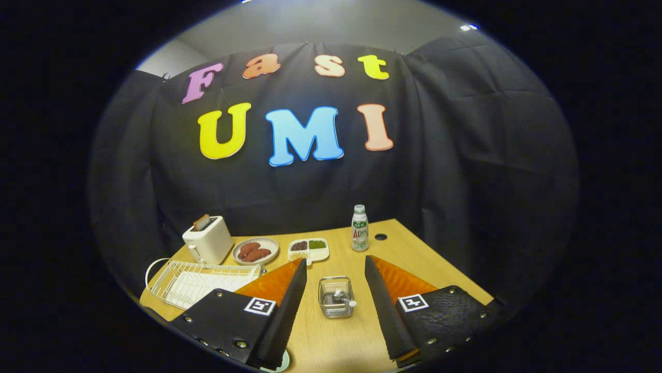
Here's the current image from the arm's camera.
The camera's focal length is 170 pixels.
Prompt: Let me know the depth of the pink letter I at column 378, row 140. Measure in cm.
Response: 81.7 cm

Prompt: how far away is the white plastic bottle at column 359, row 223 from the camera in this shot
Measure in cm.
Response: 56.9 cm

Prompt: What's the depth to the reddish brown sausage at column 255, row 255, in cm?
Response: 57.0 cm

